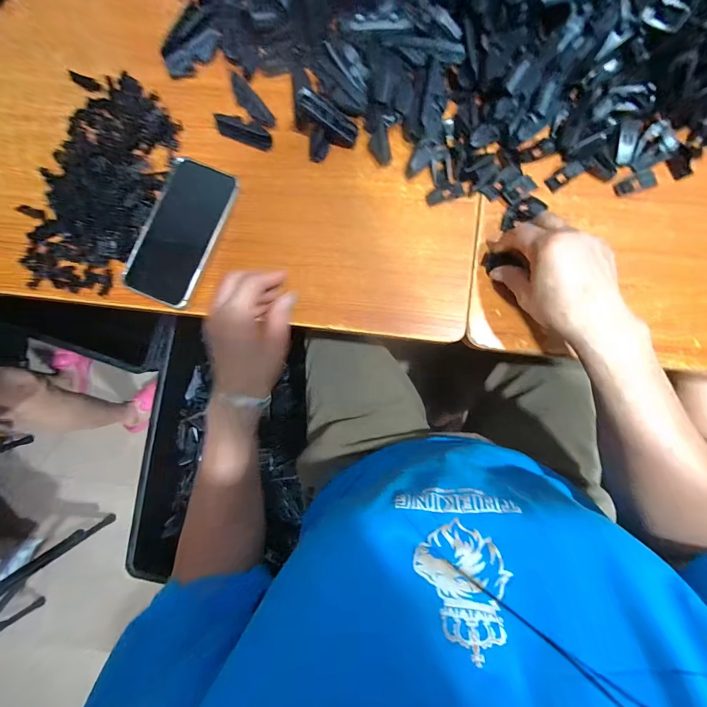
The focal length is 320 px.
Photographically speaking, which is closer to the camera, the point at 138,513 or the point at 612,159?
the point at 612,159

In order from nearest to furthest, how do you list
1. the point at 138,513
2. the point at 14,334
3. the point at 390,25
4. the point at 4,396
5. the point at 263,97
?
the point at 390,25 → the point at 263,97 → the point at 4,396 → the point at 138,513 → the point at 14,334

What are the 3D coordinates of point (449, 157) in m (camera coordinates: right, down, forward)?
(0.107, -0.218, 0.358)

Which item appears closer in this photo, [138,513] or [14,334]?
[138,513]

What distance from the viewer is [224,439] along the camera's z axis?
300mm

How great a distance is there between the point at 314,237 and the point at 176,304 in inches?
6.93

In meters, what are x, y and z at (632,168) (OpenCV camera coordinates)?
(0.305, -0.202, 0.352)

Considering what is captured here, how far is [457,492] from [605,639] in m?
0.116

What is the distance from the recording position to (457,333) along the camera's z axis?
35.8 cm

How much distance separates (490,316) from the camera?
357mm

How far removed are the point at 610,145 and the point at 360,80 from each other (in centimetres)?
28.2

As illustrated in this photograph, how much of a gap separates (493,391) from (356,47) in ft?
1.593

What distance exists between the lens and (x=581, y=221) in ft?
1.165

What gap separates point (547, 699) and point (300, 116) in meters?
0.524

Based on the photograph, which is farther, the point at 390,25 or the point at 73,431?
the point at 73,431

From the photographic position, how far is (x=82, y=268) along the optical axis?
395mm

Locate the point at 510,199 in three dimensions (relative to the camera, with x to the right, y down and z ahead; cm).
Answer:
(17.3, -17.0, 35.6)

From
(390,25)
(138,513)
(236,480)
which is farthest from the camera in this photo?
(138,513)

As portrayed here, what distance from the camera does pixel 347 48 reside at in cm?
35.0

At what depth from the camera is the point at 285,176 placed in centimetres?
38.3

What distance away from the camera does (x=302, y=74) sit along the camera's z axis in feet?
1.249

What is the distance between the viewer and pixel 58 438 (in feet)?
3.360

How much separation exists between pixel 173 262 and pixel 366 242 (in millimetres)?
221
